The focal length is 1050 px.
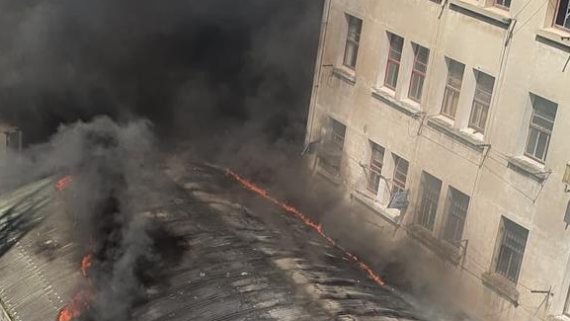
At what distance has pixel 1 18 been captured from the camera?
2893 cm

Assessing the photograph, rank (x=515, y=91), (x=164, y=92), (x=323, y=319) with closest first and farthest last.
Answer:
(x=323, y=319), (x=515, y=91), (x=164, y=92)

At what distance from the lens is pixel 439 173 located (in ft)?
73.1

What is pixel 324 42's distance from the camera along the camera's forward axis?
25641mm

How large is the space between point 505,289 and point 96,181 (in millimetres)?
8546

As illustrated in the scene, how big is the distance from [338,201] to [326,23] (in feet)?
14.3

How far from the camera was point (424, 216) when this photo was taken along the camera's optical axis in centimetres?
2296

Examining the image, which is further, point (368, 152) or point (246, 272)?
point (368, 152)

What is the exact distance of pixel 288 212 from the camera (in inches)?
903

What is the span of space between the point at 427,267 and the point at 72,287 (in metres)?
7.93

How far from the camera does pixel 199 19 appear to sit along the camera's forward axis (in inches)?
1292

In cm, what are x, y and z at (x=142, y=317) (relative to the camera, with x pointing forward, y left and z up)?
(1760, 240, -265)

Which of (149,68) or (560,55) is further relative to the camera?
(149,68)

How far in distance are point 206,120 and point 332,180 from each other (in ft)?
18.0

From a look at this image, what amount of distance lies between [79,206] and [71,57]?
10581 millimetres

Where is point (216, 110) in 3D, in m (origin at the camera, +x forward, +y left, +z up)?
(30.58, 2.00, 1.48)

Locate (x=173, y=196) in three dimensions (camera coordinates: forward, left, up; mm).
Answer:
(21526, 2303, -734)

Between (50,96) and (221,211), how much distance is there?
32.4ft

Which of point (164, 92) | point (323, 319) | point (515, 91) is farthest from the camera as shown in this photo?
point (164, 92)

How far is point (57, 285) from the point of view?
19.1 m

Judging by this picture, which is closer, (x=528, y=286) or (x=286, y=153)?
(x=528, y=286)

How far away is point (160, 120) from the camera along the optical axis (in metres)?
29.9

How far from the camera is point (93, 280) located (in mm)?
18687
